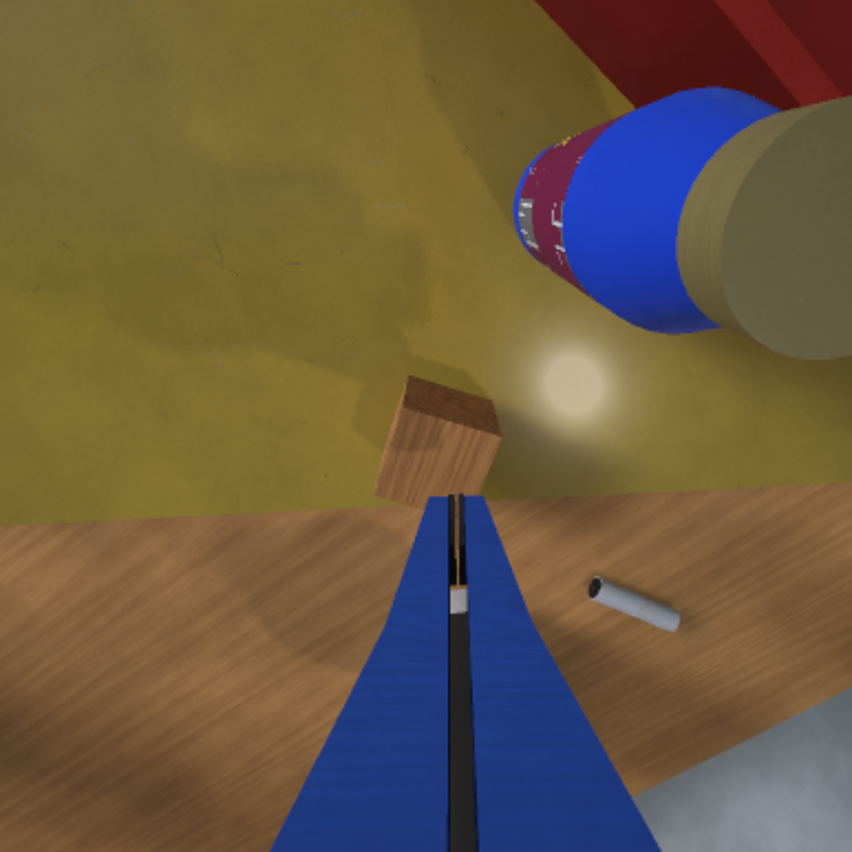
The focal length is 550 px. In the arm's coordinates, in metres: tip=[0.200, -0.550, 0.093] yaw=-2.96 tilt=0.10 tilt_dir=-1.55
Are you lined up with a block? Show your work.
Block: at (438, 444)
Spot straight below the gripper: (453, 461)
Gap right in the picture ≈ -0.006 m
Gap up in the picture ≈ 0.007 m
Picture right, in the arm's axes = (cos(yaw), sin(yaw)) = (cos(-2.96), sin(-2.96)) = (-0.984, -0.181)
Picture up, in the arm's axes = (-sin(yaw), cos(yaw)) = (0.181, -0.984)
Move = gap right × picture right + gap up × picture up = -0.006 × (-0.984, -0.181) + 0.007 × (0.181, -0.984) = (0.007, -0.006) m
Goal = tip + move = (0.200, -0.550) + (0.007, -0.006) = (0.207, -0.556) m
Length of the move = √(0.007² + (-0.006)²) = 0.009 m
Lined up (within 0.02 m)? 0.009 < 0.02, so yes
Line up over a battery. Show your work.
Battery: at (634, 603)
Spot straight below the gripper: (453, 461)
Gap right in the picture ≈ 0.081 m
Gap up in the picture ≈ -0.088 m
Picture right, in the arm's axes = (cos(yaw), sin(yaw)) = (cos(-2.96), sin(-2.96)) = (-0.984, -0.181)
Picture up, in the arm's axes = (-sin(yaw), cos(yaw)) = (0.181, -0.984)
Move = gap right × picture right + gap up × picture up = 0.081 × (-0.984, -0.181) + (-0.088) × (0.181, -0.984) = (-0.096, 0.072) m
Goal = tip + move = (0.200, -0.550) + (-0.096, 0.072) = (0.104, -0.478) m
Length of the move = √((-0.096)² + 0.072²) = 0.120 m
Lined up before moving (within 0.02 m)? 0.120 ≥ 0.02, so no
